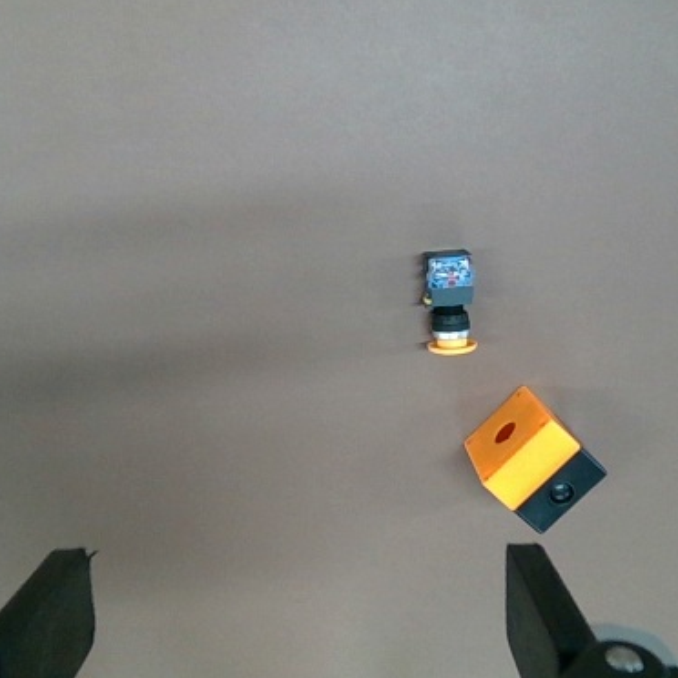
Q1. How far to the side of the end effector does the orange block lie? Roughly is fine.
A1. Right 14 centimeters.

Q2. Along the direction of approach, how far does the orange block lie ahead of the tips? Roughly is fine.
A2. About 35 centimeters.

